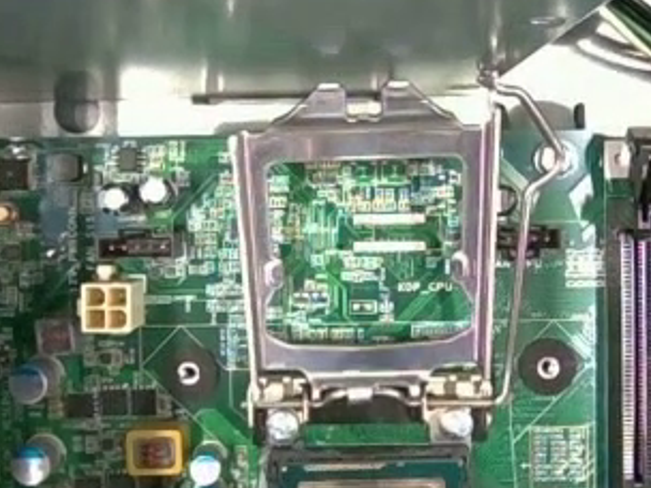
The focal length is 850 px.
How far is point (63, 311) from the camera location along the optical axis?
17.8 cm

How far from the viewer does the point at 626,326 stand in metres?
0.177

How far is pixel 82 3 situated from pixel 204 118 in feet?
0.279

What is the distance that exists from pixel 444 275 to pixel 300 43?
0.069 meters

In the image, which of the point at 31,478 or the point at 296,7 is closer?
the point at 296,7

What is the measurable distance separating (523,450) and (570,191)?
2.18 inches

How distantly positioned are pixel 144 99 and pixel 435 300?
75 mm

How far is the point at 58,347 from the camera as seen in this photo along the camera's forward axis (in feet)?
0.582

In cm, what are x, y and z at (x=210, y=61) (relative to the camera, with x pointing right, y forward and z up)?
(-1.9, 14.1, 3.1)

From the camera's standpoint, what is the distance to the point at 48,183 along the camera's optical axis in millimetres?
177

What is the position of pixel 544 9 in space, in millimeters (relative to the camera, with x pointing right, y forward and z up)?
(27, 105, 29)

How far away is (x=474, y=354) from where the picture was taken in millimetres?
178

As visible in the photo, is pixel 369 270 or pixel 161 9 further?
pixel 369 270

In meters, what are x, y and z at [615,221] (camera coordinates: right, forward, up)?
(0.060, 0.176, 0.005)

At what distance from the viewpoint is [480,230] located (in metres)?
0.172

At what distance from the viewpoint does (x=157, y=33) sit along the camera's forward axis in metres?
0.117

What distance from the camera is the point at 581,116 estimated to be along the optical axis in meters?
0.185

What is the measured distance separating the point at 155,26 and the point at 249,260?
2.71 inches

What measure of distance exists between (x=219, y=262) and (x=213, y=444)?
38 millimetres

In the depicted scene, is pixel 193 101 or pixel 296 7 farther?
pixel 193 101

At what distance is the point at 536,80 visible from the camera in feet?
0.610
